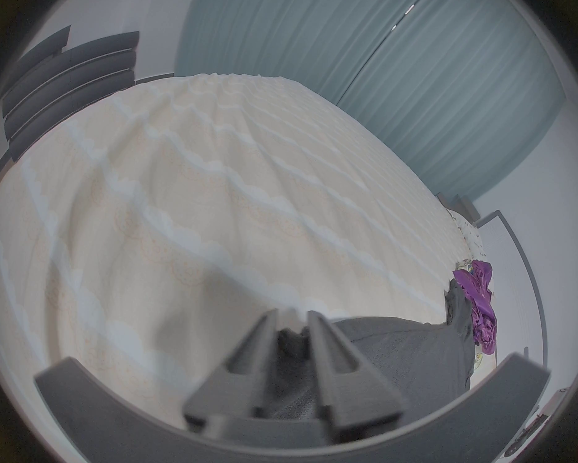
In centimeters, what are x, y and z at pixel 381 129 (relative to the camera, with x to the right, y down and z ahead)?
(73.0, -80.2, 102.6)

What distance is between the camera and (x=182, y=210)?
0.113 meters

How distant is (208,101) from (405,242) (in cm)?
42.8

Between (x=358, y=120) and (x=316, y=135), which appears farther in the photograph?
(x=358, y=120)

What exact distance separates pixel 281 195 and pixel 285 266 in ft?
0.248

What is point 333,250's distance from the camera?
159 millimetres

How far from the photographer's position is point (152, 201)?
4.02 inches

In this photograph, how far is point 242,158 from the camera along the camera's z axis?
0.561 feet

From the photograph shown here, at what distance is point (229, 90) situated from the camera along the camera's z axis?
10.47 inches

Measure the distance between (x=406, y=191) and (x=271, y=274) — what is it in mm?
563

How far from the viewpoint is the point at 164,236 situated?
97 millimetres

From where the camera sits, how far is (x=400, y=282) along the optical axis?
188 mm

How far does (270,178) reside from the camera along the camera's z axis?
0.172 m

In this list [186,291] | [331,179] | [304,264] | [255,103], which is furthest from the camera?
[255,103]

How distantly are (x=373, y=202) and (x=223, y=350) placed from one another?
0.290m

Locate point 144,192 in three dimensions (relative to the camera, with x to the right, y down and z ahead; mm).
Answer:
(-115, -31, 100)

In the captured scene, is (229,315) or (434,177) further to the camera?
(434,177)

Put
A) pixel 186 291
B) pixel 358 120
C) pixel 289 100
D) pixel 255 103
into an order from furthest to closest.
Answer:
1. pixel 358 120
2. pixel 289 100
3. pixel 255 103
4. pixel 186 291

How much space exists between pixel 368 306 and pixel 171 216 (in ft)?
0.639

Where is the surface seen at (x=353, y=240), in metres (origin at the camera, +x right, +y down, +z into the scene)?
(0.077, 0.010, 0.183)

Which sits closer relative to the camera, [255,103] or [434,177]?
[255,103]

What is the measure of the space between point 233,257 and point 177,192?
7.5cm

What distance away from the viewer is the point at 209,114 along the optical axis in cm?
19.2
